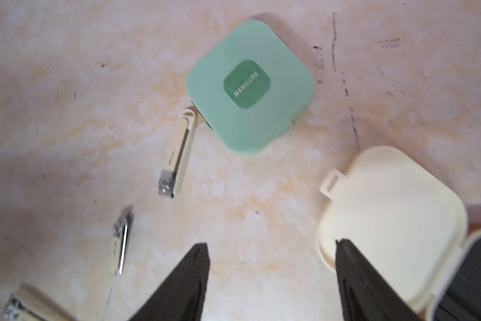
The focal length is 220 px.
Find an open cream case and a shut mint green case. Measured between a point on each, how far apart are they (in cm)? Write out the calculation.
Open cream case: pixel (390, 214), depth ~ 20.9 cm
Shut mint green case: pixel (249, 86), depth ~ 22.1 cm
Gap across the image ~ 18.0 cm
Depth gap = 22.1 - 20.9 = 1.2 cm
Straight-line distance = sqrt(gap across the image**2 + depth gap**2) = sqrt(18.0**2 + 1.2**2) = 18.0 cm
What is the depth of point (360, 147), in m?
0.224
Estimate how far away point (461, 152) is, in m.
0.212
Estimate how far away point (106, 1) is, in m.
0.301
